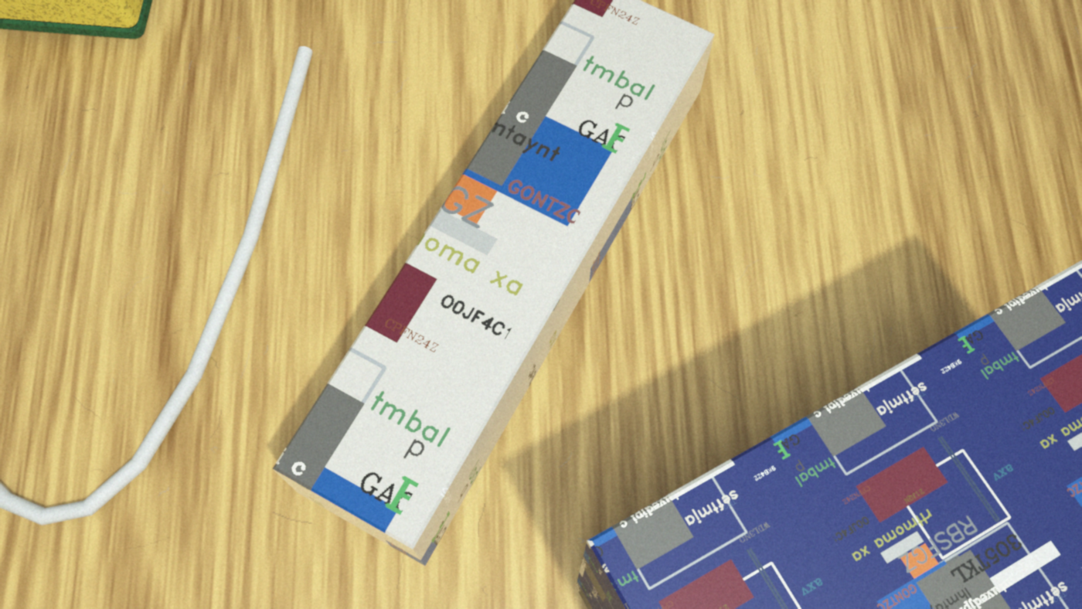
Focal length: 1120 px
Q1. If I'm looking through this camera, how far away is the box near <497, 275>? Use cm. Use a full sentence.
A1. Looking through the camera, the box near <497, 275> is about 32.7 centimetres away.

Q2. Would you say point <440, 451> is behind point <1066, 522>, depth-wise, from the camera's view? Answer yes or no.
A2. yes

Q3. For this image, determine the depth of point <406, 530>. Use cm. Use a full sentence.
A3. From the lens, point <406, 530> is about 30.1 centimetres away.

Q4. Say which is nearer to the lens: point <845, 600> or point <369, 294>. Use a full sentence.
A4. In the comparison between point <845, 600> and point <369, 294>, the closer to the camera is point <845, 600>.

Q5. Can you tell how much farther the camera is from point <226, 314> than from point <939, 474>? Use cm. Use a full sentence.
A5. How much farther point <226, 314> is than point <939, 474> from the camera: 10.8 centimetres.

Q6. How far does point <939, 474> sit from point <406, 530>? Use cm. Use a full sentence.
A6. The real-world distance between point <406, 530> and point <939, 474> is approximately 13.7 centimetres.

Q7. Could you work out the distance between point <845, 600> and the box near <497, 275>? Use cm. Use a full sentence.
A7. Taking depth into account, point <845, 600> and the box near <497, 275> are 13.7 centimetres apart.

